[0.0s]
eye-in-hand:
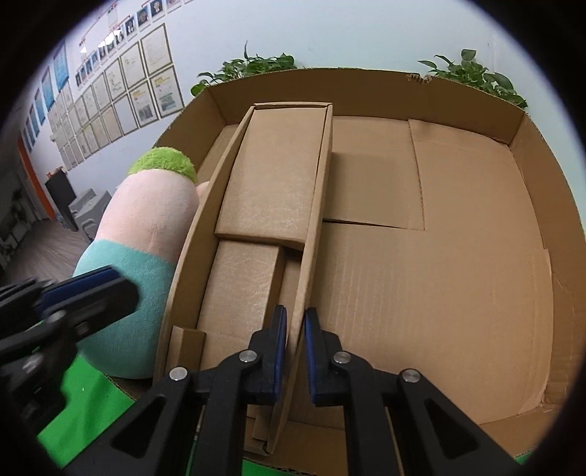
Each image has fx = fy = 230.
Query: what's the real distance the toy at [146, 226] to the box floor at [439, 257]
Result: 228 mm
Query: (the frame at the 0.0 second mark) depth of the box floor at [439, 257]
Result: 166 mm
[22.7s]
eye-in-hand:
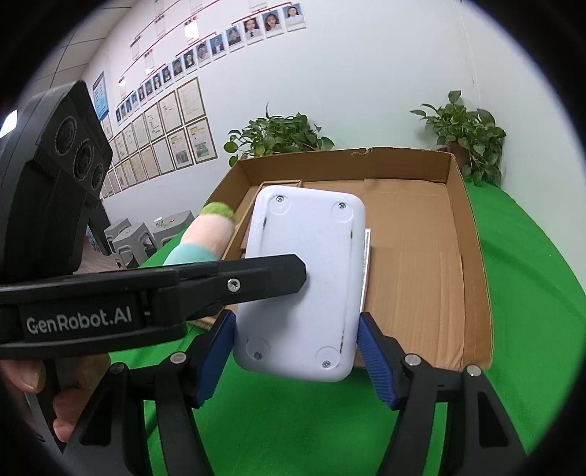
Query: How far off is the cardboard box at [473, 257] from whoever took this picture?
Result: 211 mm
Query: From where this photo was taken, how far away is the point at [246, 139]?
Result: 1079 mm
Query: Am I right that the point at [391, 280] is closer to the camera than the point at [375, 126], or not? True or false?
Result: true
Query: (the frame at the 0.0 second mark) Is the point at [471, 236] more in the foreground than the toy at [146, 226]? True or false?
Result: false
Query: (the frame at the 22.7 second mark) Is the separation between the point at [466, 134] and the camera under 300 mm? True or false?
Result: false
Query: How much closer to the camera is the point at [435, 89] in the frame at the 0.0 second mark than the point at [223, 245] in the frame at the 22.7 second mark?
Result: 156 mm
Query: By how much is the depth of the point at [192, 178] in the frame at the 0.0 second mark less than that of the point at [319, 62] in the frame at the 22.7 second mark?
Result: 697 mm
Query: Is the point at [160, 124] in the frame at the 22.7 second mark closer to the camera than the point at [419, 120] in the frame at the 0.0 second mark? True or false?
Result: false
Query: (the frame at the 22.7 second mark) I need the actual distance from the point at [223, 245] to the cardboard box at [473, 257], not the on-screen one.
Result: 349 mm
